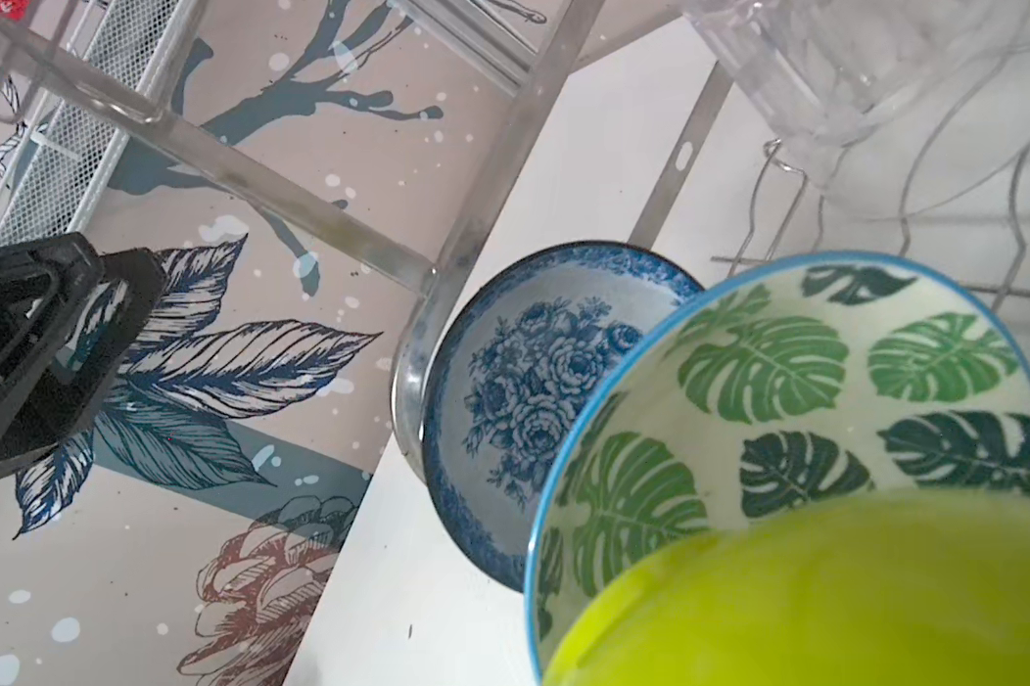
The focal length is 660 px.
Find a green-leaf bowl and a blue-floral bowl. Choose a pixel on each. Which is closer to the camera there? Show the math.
Green-leaf bowl: pixel (832, 377), depth ~ 17.1 cm
Blue-floral bowl: pixel (571, 307), depth ~ 25.2 cm
Depths: 17.1 < 25.2
Closer to the camera: green-leaf bowl
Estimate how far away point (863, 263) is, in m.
0.14
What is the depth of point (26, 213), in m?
0.56
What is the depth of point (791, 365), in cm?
17.3
